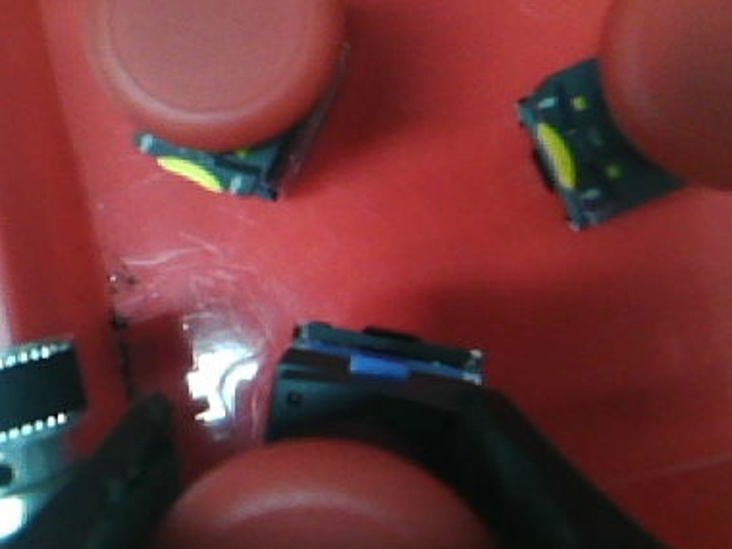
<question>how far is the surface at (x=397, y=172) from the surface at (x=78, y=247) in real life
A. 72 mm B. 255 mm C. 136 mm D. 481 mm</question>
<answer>A. 72 mm</answer>
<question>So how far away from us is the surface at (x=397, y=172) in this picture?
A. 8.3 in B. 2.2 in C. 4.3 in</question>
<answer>A. 8.3 in</answer>
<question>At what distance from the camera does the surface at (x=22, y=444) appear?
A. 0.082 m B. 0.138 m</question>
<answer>B. 0.138 m</answer>
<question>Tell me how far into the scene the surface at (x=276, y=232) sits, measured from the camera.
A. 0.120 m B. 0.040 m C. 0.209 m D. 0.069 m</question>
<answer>C. 0.209 m</answer>
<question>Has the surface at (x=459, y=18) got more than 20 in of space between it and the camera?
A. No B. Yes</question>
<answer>A. No</answer>
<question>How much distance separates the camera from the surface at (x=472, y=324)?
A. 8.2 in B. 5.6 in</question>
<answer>A. 8.2 in</answer>
